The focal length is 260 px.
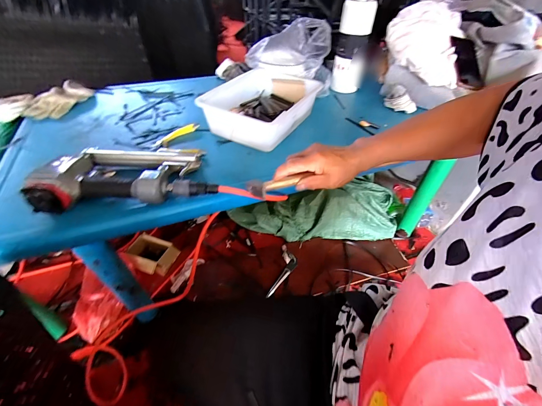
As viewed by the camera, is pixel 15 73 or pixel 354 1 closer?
pixel 354 1

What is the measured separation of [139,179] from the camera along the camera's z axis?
0.42 meters

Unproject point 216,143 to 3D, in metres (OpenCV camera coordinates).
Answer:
(-0.123, -0.134, 0.590)

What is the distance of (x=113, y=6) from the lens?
50.17 inches

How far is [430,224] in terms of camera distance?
42.47 inches

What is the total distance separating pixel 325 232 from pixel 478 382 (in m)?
0.85

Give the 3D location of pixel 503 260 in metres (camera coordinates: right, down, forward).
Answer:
(0.149, 0.037, 0.168)

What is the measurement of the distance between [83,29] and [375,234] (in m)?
1.55

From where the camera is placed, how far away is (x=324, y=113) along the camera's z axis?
0.72 m

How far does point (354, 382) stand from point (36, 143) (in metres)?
0.74

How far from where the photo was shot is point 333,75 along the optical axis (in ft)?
2.61

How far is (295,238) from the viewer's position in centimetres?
99.8

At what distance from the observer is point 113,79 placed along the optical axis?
131.3 centimetres

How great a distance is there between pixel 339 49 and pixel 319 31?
78 millimetres

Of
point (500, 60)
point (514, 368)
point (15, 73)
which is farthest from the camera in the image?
point (15, 73)

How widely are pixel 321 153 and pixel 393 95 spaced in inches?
19.69

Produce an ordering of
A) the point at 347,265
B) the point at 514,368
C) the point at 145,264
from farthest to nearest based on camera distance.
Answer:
the point at 347,265 > the point at 145,264 > the point at 514,368

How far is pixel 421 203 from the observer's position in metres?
0.96

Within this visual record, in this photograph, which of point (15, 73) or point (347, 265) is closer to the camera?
point (347, 265)

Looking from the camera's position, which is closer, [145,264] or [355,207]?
[145,264]

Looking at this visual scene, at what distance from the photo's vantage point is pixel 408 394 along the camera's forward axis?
0.18 meters

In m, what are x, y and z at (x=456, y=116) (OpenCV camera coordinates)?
(0.237, -0.111, 0.335)

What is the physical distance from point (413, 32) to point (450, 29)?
12.1 cm
